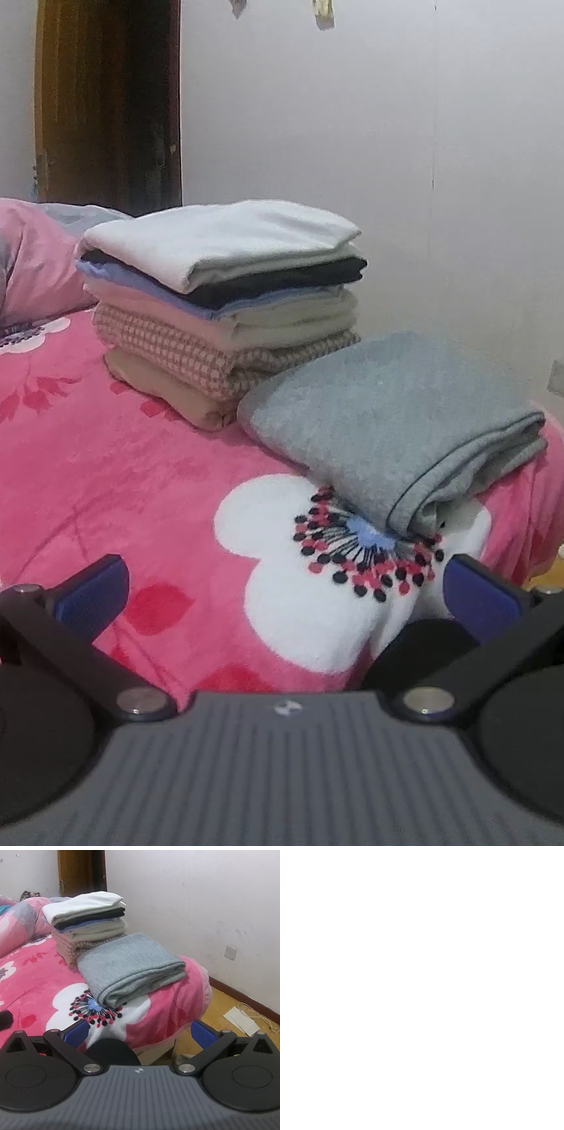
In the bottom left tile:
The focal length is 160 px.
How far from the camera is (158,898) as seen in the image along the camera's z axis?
1.28m

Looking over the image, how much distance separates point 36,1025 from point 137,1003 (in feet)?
0.80

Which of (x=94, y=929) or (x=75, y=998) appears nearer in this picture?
(x=75, y=998)

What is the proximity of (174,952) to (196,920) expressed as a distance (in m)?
0.38

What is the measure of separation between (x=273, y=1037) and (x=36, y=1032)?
4.052 ft

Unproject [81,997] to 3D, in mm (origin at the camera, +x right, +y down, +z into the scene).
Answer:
(-144, 19, 380)

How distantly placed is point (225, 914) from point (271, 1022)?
84.0 cm

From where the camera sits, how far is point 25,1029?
294 millimetres

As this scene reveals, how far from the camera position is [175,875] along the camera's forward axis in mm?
1031

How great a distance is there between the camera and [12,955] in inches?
26.66

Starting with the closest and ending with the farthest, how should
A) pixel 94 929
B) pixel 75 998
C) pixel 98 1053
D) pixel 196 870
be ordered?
pixel 98 1053 < pixel 75 998 < pixel 94 929 < pixel 196 870

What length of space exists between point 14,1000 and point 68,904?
342 millimetres

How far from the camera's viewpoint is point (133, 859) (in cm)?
126.3

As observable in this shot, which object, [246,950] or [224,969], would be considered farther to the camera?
[224,969]

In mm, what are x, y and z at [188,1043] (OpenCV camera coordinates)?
(277, 307, 855)

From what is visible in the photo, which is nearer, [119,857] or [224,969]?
[224,969]

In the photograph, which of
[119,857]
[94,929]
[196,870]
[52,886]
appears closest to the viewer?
[94,929]

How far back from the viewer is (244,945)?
0.88m

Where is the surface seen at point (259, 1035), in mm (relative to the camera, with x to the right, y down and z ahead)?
(71, 28, 74)

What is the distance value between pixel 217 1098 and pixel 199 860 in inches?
50.83

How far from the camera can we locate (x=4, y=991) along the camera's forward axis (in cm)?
42.6

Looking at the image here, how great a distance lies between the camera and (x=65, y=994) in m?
0.40

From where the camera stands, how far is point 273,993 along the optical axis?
821 millimetres
